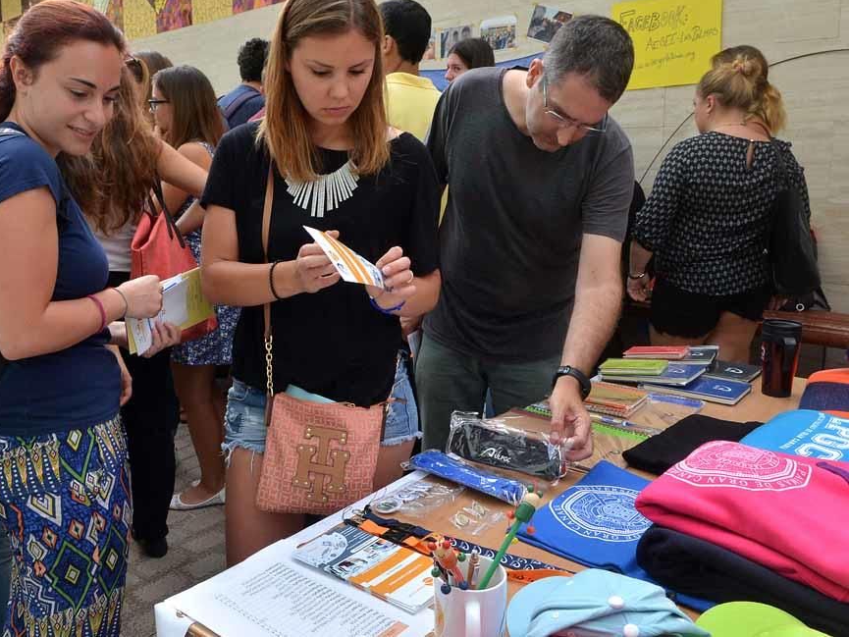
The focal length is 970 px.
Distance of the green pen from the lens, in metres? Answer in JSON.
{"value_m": 1.26}
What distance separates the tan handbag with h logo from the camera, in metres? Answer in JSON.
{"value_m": 1.81}
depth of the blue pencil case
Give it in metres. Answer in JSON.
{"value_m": 1.73}
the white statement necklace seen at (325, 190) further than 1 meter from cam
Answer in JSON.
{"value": true}
